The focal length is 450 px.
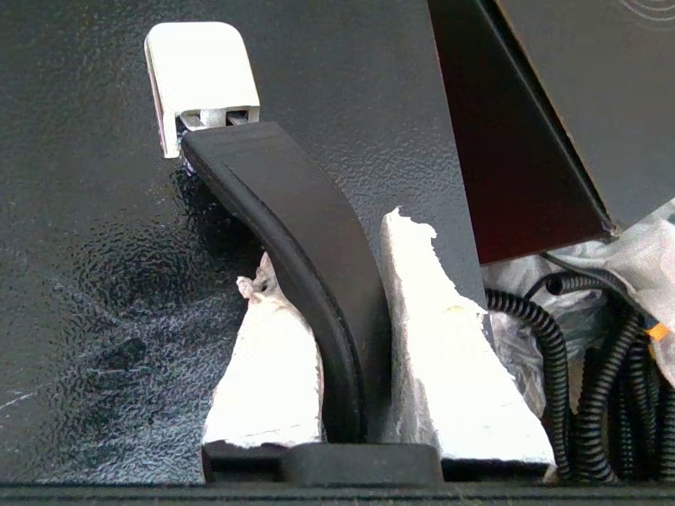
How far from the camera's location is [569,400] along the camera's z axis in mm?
511

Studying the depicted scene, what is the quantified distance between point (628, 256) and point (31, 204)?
0.526m

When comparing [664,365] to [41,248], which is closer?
[41,248]

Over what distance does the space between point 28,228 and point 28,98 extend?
0.037 metres

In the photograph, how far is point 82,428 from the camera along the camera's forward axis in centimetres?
12.3

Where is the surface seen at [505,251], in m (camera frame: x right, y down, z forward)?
(0.114, -0.001, 0.318)

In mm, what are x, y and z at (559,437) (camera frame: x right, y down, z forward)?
(232, 194, 491)

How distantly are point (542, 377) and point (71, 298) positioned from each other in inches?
19.32

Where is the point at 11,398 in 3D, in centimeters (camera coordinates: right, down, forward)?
(-8.8, 4.0, 11.7)

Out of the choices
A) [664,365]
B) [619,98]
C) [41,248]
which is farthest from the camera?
[664,365]

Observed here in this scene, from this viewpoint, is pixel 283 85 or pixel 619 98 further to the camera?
pixel 619 98

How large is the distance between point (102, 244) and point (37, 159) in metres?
0.030

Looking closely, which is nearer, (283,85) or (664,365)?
(283,85)

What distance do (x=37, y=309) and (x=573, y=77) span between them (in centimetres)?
30.8

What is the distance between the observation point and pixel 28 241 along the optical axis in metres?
0.120

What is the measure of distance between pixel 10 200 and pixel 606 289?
534 mm

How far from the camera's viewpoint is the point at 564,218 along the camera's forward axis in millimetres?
291

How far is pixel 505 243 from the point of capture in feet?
1.037

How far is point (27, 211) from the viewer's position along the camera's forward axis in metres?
0.121

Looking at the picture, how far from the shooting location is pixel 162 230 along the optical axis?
13.4 centimetres

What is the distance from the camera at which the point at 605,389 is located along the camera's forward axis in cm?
48.3

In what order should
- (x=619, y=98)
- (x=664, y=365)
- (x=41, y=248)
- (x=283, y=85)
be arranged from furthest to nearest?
(x=664, y=365), (x=619, y=98), (x=283, y=85), (x=41, y=248)

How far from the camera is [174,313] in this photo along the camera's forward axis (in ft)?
0.437
